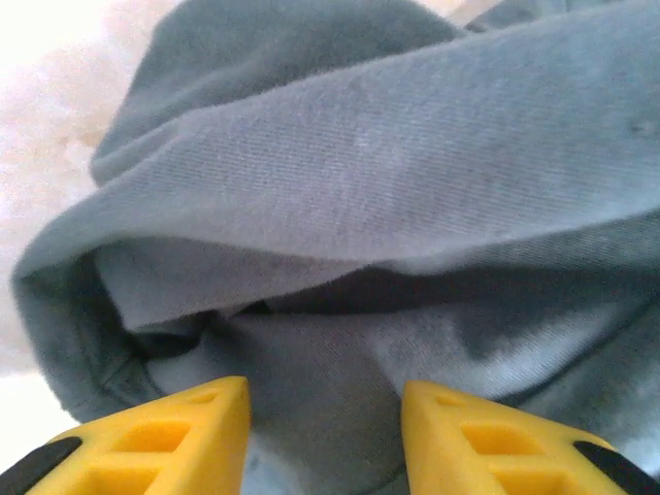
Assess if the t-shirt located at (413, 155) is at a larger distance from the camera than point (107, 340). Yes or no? no
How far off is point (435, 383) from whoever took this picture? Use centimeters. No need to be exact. 9 centimeters
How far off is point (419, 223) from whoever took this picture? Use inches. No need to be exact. 3 inches
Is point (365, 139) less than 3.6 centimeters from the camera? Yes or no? no
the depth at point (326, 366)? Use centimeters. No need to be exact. 10 centimeters
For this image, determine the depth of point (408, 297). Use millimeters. 100 millimeters
